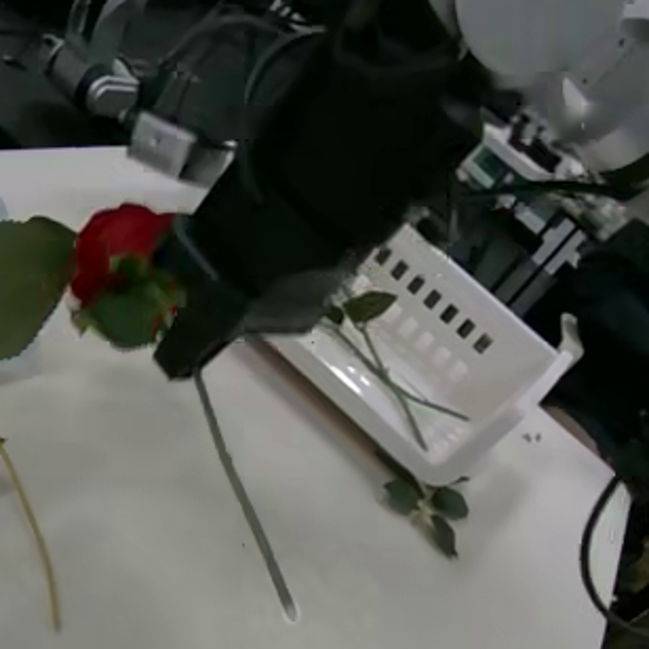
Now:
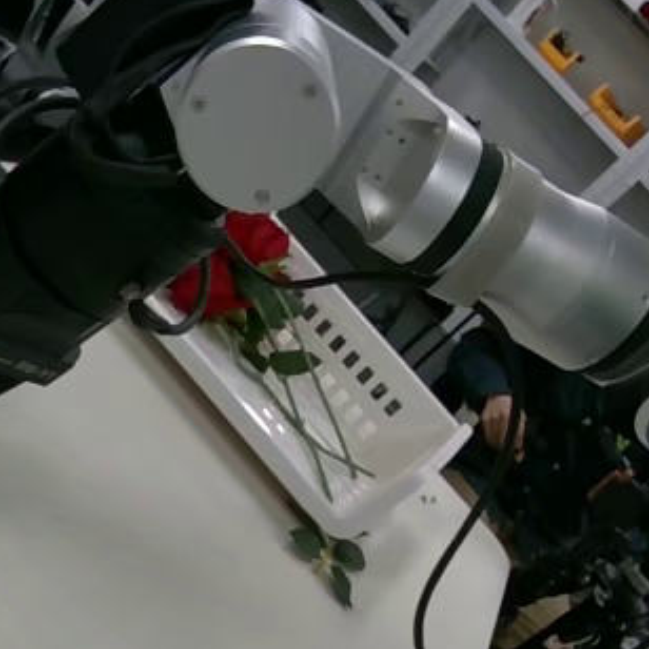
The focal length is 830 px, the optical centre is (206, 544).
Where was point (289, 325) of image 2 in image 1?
[363, 272]
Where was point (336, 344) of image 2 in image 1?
[414, 286]
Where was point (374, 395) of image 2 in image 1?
[461, 333]
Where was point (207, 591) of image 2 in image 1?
[301, 553]
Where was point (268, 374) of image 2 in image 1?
[345, 324]
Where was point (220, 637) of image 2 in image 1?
[318, 599]
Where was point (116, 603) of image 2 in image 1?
[206, 574]
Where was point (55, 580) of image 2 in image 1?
[141, 557]
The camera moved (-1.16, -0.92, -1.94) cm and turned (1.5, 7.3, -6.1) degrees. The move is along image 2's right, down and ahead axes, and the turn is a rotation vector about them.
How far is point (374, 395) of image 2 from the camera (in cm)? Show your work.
Match in image 1: (461, 333)
Lens distortion: small
Corrected for the turn = (461, 333) rotated by (-1.5, -7.3, 6.1) degrees = (367, 384)
Disparity in y = 384 − 395 = -11 px
Pixels from centre = 384 − 544 = -160 px
Depth = (focal length × move down − pixels from centre × move ahead) / disparity = (830 × (-0.92) − (-160) × (-1.94)) / (-11) = (-763.6 − 310.4) / (-11) = -1074 / (-11) = 97.6 cm
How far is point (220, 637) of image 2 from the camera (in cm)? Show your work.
Match in image 1: (318, 599)
Lens distortion: small
Corrected for the turn = (318, 599) rotated by (-1.5, -7.3, 6.1) degrees = (204, 626)
Disparity in x = 204 − 220 = -16 px
Pixels from centre = 204 − 206 = -2 px
Depth = (focal length × move right − pixels from centre × move ahead) / disparity = (830 × (-1.16) − (-2) × (-1.94)) / (-16) = (-962.8 − 3.88) / (-16) = -966.68 / (-16) = 60.4 cm
